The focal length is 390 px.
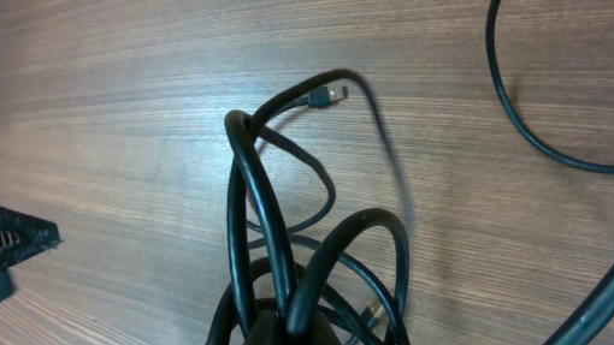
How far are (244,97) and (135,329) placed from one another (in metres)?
0.28

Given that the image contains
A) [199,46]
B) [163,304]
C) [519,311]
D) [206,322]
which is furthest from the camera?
[199,46]

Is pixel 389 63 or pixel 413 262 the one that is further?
pixel 389 63

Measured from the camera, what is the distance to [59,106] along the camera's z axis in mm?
524

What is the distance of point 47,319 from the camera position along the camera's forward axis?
47.8 cm

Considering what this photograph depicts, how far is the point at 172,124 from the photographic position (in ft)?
1.42

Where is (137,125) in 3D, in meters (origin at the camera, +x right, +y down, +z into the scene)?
(-0.200, -0.055, 0.455)

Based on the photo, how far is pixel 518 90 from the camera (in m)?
0.29

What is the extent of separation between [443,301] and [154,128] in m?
0.35

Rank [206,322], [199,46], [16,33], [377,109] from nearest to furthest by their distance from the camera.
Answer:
[377,109] < [206,322] < [199,46] < [16,33]

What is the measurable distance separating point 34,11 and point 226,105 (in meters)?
0.41

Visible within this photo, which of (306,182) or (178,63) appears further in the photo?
(178,63)

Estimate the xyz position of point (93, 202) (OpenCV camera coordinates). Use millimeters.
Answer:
(-264, 37, 470)

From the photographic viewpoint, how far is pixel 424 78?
12.72 inches

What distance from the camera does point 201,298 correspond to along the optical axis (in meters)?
0.38

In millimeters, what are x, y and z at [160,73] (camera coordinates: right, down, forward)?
(-170, -114, 451)

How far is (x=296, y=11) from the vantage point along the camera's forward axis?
38.4 centimetres

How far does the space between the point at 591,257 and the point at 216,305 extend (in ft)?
1.02

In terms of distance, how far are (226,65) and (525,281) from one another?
0.33 meters

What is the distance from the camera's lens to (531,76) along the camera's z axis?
29.1cm

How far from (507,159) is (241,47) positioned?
0.27 metres

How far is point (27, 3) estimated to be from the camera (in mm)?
594

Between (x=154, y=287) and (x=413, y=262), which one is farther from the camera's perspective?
(x=154, y=287)
